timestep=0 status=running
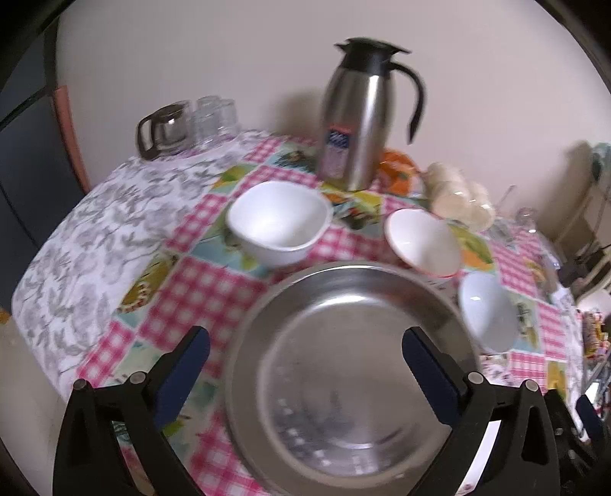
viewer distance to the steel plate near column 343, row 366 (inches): 8
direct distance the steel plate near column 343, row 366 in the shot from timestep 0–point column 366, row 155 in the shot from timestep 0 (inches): 13
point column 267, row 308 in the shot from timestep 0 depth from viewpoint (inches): 8
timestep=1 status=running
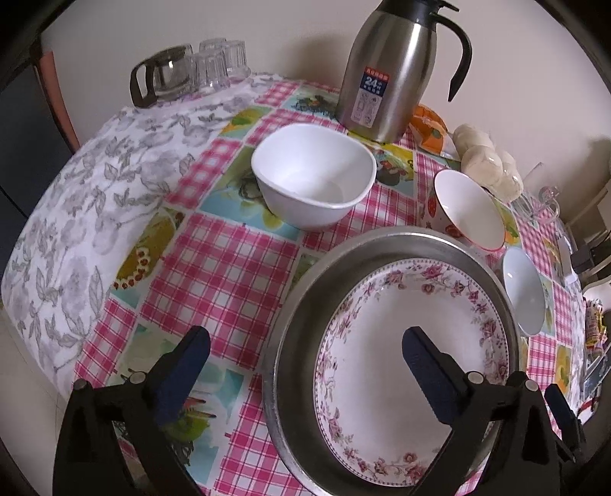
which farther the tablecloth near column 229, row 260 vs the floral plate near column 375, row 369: tablecloth
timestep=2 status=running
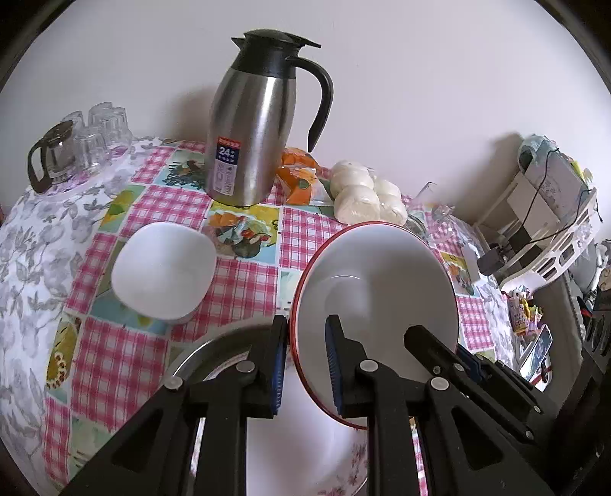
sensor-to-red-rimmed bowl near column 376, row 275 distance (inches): 6
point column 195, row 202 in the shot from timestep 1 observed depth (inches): 9
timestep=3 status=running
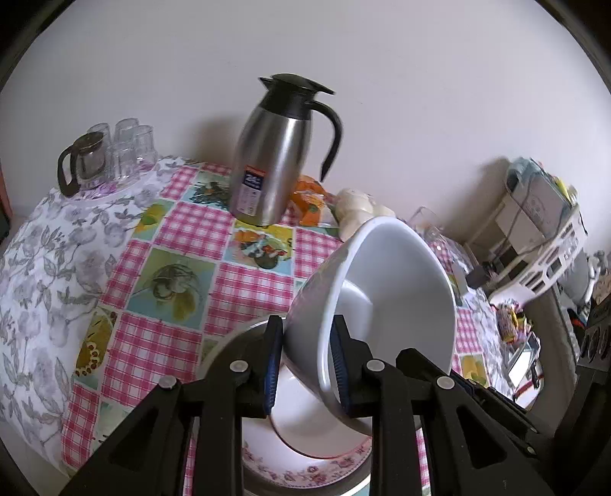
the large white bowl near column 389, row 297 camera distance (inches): 6
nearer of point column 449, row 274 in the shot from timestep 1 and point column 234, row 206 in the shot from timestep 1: point column 449, row 274 in the shot from timestep 1
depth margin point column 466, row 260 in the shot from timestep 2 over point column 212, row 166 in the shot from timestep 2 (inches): 8
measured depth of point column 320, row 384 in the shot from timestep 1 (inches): 5
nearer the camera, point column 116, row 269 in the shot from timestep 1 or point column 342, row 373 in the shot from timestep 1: point column 342, row 373 in the shot from timestep 1
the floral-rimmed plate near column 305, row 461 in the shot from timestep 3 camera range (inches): 7
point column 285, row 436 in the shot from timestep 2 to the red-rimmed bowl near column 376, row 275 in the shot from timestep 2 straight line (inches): 7
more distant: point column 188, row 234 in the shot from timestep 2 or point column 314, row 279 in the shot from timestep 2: point column 188, row 234 in the shot from timestep 2
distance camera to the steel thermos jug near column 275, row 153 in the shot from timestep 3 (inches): 13
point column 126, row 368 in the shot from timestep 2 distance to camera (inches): 7
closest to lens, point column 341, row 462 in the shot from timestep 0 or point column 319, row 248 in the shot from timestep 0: point column 341, row 462 in the shot from timestep 0
